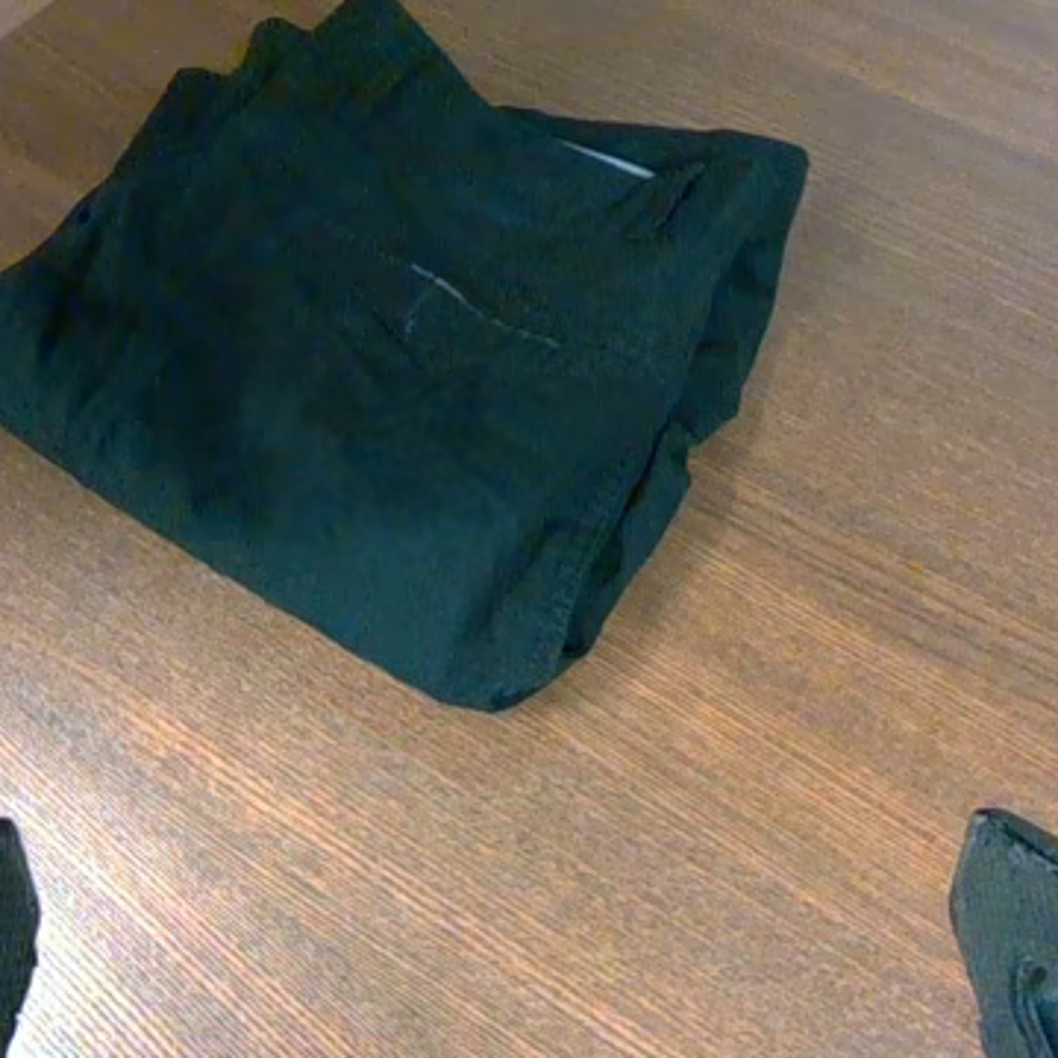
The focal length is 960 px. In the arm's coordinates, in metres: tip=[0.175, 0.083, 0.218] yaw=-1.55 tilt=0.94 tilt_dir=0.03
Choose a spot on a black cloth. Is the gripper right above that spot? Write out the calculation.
Black cloth: pixel (371, 339)
Going straight down, the gripper lands at: (504, 976)
Gap right in the picture ~ -0.054 m
Gap up in the picture ~ 0.227 m
Picture right, in the arm's axes = (cos(yaw), sin(yaw)) = (cos(-1.55), sin(-1.55)) = (0.021, -1.000)
Picture up, in the arm's axes = (-sin(yaw), cos(yaw)) = (1.000, 0.021)
Move = gap right * picture right + gap up * picture up = -0.054 * (0.021, -1.000) + 0.227 * (1.000, 0.021) = (0.226, 0.059) m
Goal = tip + move = (0.175, 0.083) + (0.226, 0.059) = (0.401, 0.142) m
Length of the move = sqrt(0.226**2 + 0.059**2) = 0.234 m
Lined up (within 0.02 m)? 0.234 >= 0.02, so no
